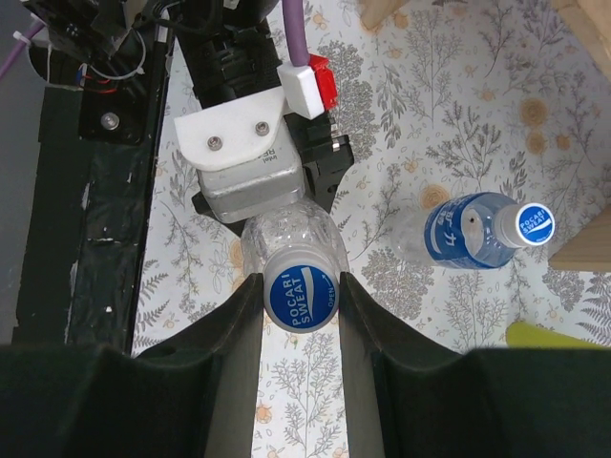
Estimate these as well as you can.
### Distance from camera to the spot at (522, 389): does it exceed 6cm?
no

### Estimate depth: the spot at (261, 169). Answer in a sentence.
The spot at (261, 169) is at a depth of 14.9cm.

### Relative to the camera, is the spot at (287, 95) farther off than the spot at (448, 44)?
no

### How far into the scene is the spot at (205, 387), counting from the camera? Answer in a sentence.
The photo places the spot at (205, 387) at a depth of 6.2cm.

